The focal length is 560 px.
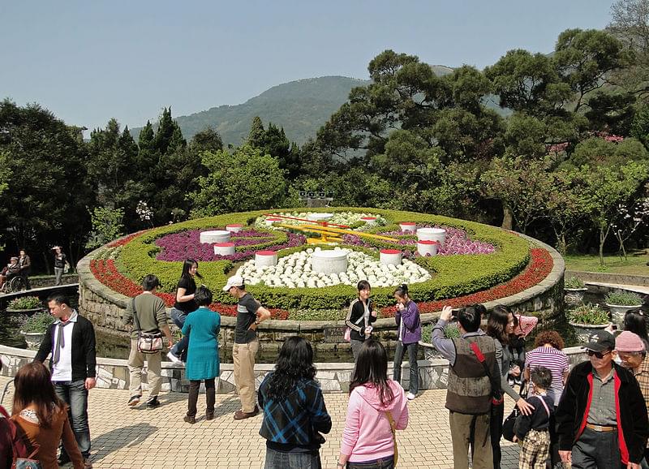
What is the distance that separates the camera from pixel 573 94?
1017 inches

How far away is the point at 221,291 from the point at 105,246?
749 centimetres

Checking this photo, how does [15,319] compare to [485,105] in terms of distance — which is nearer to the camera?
[15,319]

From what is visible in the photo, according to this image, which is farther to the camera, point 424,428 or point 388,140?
point 388,140

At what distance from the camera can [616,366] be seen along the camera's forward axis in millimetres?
3824

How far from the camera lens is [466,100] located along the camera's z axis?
2656 cm

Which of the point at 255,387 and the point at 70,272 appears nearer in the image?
the point at 255,387

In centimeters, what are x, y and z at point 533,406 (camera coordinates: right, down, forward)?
(155, 127, 414)

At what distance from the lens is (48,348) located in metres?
5.16

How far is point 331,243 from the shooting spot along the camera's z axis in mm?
15344

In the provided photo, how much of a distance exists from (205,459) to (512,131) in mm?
22801

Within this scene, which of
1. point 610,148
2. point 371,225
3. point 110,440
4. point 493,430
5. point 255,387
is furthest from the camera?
point 610,148

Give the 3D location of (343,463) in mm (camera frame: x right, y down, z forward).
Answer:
(122, 1466, 3566)

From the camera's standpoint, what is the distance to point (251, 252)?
14297mm

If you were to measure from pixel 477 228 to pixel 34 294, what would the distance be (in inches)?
518

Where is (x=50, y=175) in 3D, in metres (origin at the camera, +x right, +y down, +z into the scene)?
(-10.89, -2.34, 22.17)

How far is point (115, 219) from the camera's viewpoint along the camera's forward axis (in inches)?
925

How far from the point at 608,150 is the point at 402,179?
884 centimetres

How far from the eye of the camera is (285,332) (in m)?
9.41

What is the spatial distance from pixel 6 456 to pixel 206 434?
305 centimetres

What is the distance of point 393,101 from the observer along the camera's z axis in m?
28.2

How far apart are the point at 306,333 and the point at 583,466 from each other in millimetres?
5941

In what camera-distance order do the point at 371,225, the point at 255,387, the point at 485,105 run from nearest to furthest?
the point at 255,387 → the point at 371,225 → the point at 485,105
